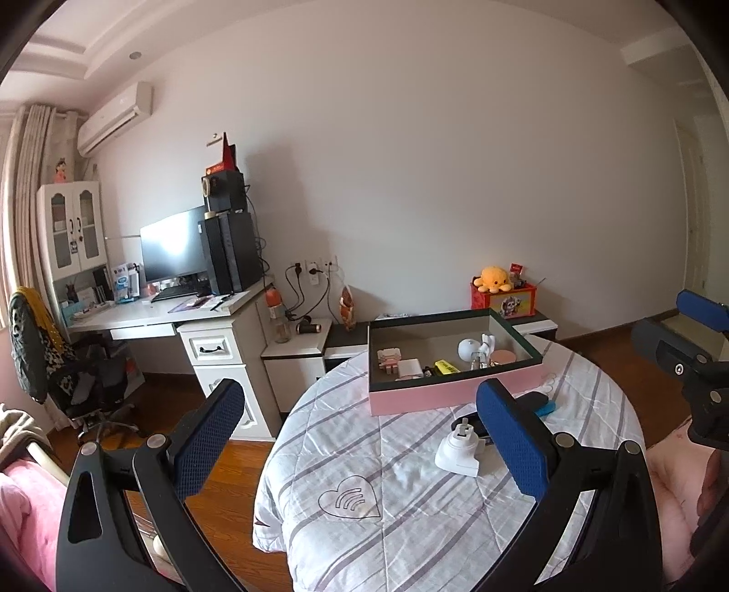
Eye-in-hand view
1. Is the round table near (410, 537) set back farther from the camera than the white desk near (151, 313)? Reply YES or NO.
NO
2. Is the spot at (248, 225) set back farther from the camera than the white plug adapter near (457, 454)? Reply YES or NO.
YES
3. Is the spot at (517, 345) set back farther from the camera than the spot at (585, 345)? Reply YES or NO.
NO
4. Is the spot at (200, 483) set back farther from the camera than the spot at (487, 140)? Reply YES or NO.
NO
5. What's the spatial distance between the white plug adapter near (457, 454) and the white desk near (151, 313)?
Roughly 1423 mm
6. I need to know: is the spot at (155, 297) over 600 mm from the camera? Reply YES or NO.
YES
